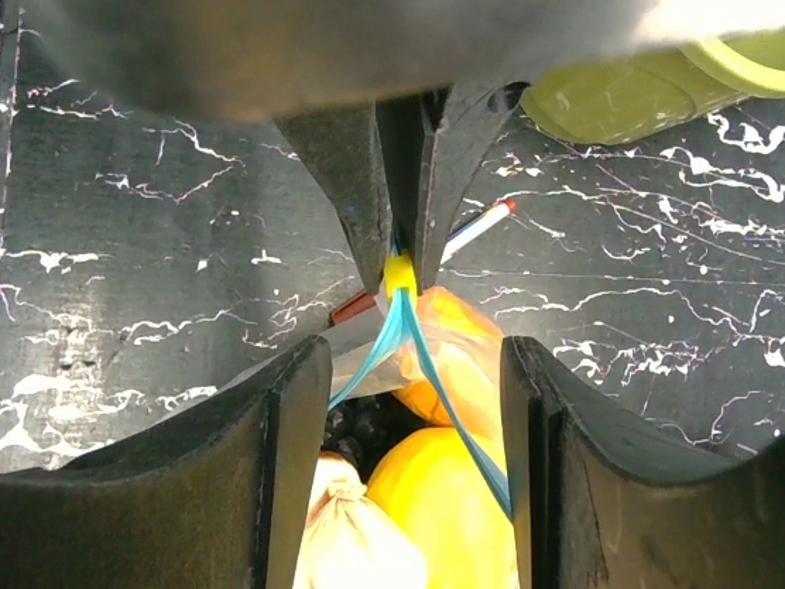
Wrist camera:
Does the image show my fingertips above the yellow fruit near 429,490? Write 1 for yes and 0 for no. 1
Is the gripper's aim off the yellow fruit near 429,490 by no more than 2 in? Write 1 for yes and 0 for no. 0
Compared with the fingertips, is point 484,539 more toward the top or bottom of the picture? bottom
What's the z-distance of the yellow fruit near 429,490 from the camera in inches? 9.9 in
